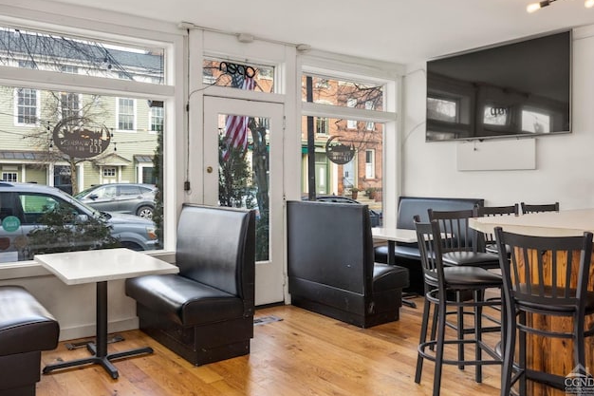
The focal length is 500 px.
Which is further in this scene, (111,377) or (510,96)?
(510,96)

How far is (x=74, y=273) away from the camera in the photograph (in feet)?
10.1

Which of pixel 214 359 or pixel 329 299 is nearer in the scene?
pixel 214 359

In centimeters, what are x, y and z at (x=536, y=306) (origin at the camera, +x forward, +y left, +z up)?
(220, -104, -47)

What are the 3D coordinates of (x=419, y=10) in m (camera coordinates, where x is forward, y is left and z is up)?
(4.22, -1.03, 1.56)

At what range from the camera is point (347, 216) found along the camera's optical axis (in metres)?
4.38

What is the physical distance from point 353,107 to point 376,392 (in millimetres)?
3607

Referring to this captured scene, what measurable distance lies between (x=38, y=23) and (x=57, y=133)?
855 millimetres

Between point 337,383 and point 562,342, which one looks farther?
point 337,383

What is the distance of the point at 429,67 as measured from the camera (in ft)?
19.3

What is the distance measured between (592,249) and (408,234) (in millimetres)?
2632

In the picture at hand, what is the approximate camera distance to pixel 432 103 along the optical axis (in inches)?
231

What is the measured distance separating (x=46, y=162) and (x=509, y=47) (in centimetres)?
448

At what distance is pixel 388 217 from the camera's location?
6.36 meters

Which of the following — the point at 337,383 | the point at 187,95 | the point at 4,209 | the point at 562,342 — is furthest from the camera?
the point at 187,95

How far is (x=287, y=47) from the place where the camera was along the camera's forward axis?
5.16 m

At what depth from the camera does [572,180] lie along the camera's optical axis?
4.80m

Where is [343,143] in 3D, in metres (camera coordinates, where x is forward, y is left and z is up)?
(5.89, -0.55, 0.63)

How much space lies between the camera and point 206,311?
3.38 meters

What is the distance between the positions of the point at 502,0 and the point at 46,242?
4114 millimetres

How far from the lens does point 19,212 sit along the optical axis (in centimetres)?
394

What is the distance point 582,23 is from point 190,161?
3768mm

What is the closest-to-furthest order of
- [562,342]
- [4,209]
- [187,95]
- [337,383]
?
[562,342], [337,383], [4,209], [187,95]
